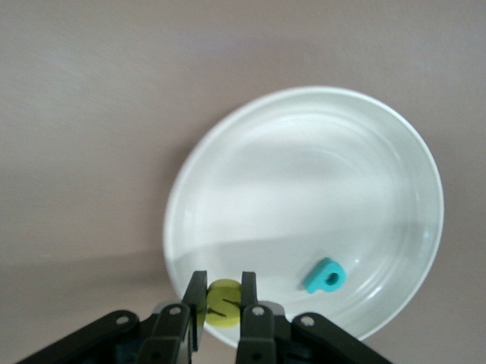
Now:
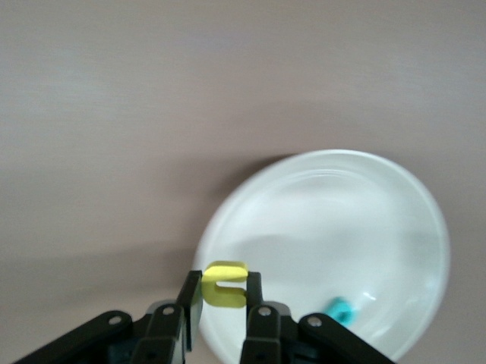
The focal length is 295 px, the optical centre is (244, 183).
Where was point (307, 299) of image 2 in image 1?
[294, 261]
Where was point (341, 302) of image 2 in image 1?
[330, 263]
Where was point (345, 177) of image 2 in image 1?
[332, 125]
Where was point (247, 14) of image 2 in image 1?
out of view
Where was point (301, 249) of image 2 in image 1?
[286, 207]
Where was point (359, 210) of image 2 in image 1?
[349, 163]
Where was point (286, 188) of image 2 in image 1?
[267, 138]
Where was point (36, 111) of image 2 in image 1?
out of view
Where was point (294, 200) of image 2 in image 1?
[276, 152]
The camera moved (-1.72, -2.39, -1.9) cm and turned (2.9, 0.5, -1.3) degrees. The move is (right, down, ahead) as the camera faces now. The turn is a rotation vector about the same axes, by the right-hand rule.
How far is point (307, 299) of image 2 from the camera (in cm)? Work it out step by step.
Same point in image 1: (294, 261)
Lens distortion: small
With the camera's turn undone = (294, 261) rotated by (-2.9, -0.5, 1.3) degrees = (290, 278)
Shift in y = 278 - 299 = -21 px
Pixels from centre = 278 - 183 = 95 px
Depth = (focal length * move down - pixels from centre * move ahead) / shift = (295 * (-2.39) - 95 * (-1.9)) / (-21) = (-705.05 - (-180.5)) / (-21) = -524.55 / (-21) = 25.0 cm
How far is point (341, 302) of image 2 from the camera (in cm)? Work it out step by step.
Same point in image 1: (330, 263)
Lens distortion: small
With the camera's turn undone = (330, 263) rotated by (-2.9, -0.5, 1.3) degrees = (326, 281)
Shift in y = 281 - 302 = -21 px
Pixels from centre = 281 - 183 = 98 px
Depth = (focal length * move down - pixels from centre * move ahead) / shift = (295 * (-2.39) - 98 * (-1.9)) / (-21) = (-705.05 - (-186.2)) / (-21) = -518.85 / (-21) = 24.7 cm
